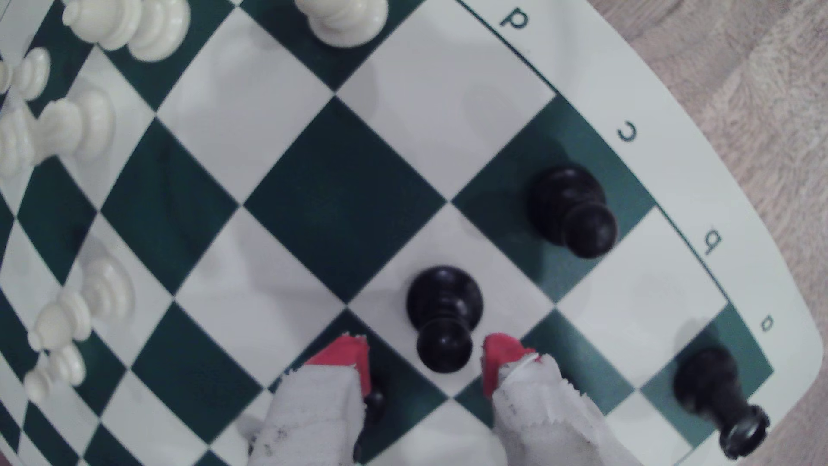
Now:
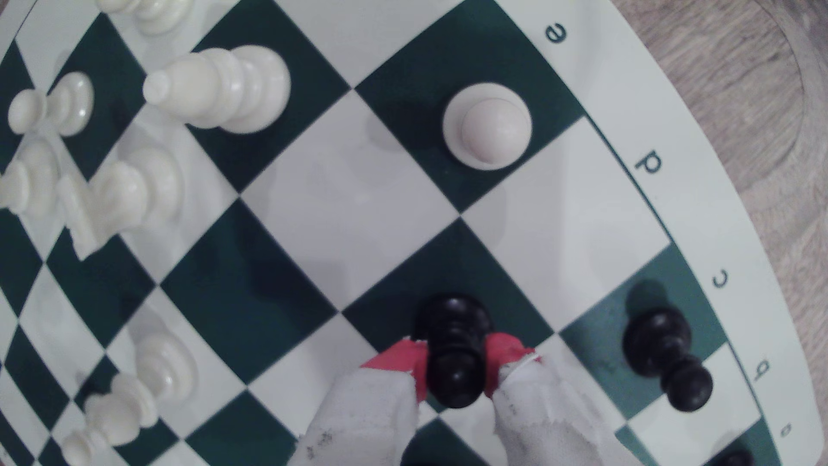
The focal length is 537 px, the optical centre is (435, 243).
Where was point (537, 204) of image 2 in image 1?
[407, 73]
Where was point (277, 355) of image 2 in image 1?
[194, 259]
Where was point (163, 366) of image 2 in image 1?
[104, 286]
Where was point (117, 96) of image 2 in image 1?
[67, 60]
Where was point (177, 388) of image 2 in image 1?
[115, 307]
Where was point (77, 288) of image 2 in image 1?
[40, 233]
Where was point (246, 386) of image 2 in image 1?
[173, 297]
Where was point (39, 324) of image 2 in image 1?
[13, 280]
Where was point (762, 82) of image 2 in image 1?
out of view
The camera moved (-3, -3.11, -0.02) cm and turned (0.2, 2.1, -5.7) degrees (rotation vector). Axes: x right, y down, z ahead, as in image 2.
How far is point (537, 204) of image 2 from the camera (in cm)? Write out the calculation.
Same point in image 1: (407, 73)
Lens distortion: too large to triangulate
Depth: about 11.9 cm
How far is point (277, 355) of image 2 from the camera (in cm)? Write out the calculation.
Same point in image 1: (194, 259)
Lens distortion: too large to triangulate
Depth: about 13.1 cm
